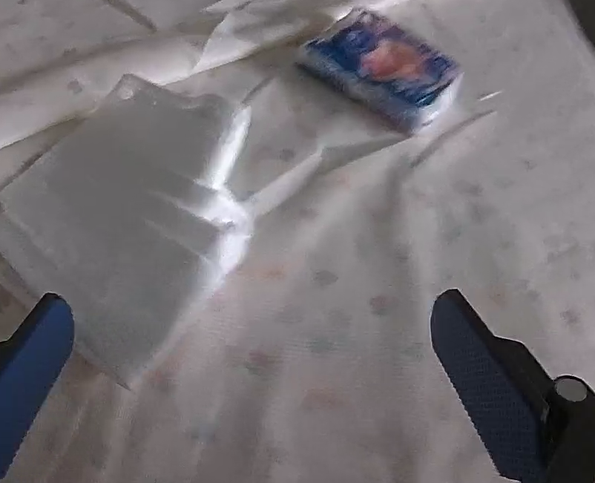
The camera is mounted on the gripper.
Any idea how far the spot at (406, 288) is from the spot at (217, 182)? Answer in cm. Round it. 8
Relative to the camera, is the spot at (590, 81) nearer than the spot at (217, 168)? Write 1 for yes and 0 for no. 0
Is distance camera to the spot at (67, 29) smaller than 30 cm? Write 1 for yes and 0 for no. 1
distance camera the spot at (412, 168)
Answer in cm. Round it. 20
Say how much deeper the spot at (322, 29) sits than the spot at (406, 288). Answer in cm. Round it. 7
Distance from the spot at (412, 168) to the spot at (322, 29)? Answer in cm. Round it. 10
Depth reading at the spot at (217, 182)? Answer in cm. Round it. 15
